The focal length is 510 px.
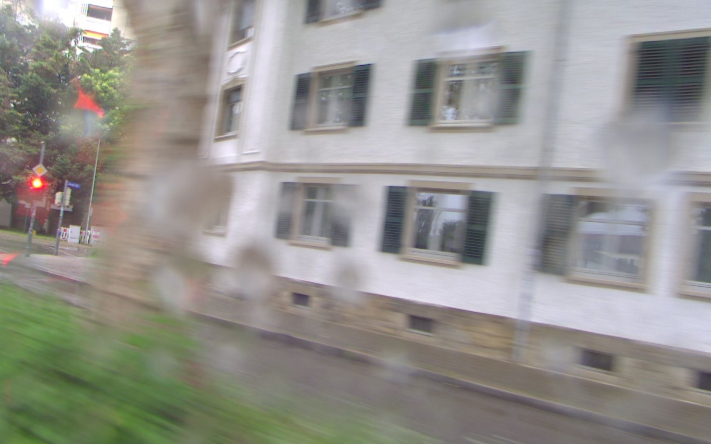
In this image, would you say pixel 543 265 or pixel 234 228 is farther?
pixel 234 228

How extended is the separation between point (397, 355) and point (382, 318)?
86 cm

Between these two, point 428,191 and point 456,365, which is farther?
point 428,191

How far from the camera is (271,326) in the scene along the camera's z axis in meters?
10.6

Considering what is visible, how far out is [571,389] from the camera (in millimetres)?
8905

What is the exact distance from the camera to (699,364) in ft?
30.8

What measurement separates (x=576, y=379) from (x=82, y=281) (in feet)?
41.1

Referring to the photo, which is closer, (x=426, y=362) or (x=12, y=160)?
(x=426, y=362)

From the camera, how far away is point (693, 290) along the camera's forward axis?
9.76 m

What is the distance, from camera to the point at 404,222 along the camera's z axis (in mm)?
12141

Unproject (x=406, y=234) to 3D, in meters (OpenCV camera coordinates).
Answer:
(1.15, 0.29, 12.13)

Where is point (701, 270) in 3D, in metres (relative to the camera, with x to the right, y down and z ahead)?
(6.37, 0.89, 10.16)

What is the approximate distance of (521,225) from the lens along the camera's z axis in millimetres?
11030

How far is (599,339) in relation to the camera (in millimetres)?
10089

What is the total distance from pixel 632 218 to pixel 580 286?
1730 mm

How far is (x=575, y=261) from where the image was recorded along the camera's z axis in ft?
34.7

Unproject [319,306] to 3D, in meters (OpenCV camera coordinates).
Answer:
(-0.93, 2.08, 12.94)

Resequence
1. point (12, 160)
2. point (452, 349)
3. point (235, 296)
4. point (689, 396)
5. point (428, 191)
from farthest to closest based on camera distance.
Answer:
point (12, 160) → point (235, 296) → point (428, 191) → point (452, 349) → point (689, 396)

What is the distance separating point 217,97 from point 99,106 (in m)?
44.5

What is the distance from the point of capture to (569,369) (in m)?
10.2

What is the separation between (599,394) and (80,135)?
41.5m

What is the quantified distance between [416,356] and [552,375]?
256 centimetres

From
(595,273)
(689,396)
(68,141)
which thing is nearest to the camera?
(689,396)
